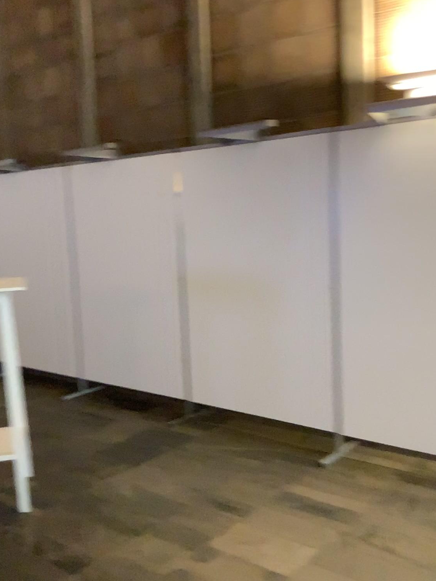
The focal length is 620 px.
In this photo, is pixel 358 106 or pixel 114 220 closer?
pixel 358 106

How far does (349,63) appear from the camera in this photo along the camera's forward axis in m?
3.68

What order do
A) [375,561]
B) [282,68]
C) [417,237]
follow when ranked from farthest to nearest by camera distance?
[282,68], [417,237], [375,561]

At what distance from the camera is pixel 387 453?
3.75 meters

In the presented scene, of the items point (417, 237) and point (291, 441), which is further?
point (291, 441)

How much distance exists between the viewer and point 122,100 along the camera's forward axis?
4.92 meters

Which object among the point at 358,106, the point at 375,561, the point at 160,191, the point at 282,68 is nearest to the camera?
the point at 375,561

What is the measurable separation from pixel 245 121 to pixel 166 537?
270 centimetres

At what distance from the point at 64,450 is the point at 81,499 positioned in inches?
29.0

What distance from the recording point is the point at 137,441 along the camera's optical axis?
13.4 feet

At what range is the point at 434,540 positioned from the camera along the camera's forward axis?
276cm

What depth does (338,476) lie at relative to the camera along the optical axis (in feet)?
11.4

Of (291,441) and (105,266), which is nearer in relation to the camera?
(291,441)

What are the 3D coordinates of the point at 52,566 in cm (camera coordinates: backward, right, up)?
(-268, -72, -120)

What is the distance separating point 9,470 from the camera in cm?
373

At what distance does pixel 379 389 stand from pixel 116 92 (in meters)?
3.09

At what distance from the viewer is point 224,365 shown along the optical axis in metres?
4.29

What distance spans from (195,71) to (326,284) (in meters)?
1.89

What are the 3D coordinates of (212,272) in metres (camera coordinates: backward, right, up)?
(-4.24, -0.03, 0.12)

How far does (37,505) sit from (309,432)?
69.6 inches

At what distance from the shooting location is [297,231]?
149 inches

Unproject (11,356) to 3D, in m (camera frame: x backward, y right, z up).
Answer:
(-3.13, -1.05, -0.34)

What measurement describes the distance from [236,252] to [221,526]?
5.85 ft
